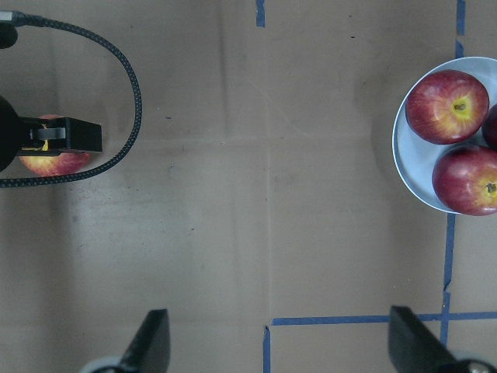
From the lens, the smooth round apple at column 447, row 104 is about 365 mm away.
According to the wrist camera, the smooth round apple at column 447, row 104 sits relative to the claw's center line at 120 mm up.
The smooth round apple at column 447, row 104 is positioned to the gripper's right.
